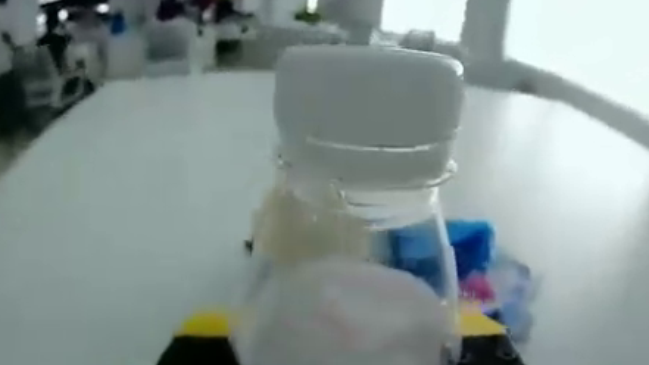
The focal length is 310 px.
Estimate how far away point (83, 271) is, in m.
0.199
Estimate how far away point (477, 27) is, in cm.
262.3
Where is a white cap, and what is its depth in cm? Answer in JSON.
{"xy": [367, 114], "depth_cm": 5.7}
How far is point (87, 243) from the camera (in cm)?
22.7
